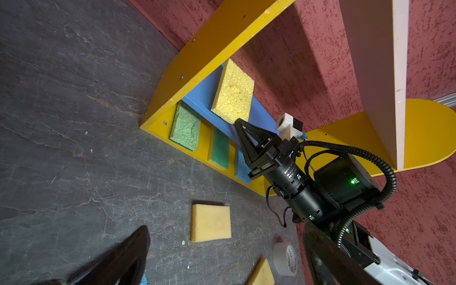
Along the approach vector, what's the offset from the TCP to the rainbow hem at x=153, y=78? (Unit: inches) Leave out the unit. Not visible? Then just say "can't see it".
can't see it
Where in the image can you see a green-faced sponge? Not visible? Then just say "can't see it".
x=219, y=149
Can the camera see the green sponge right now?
Yes.
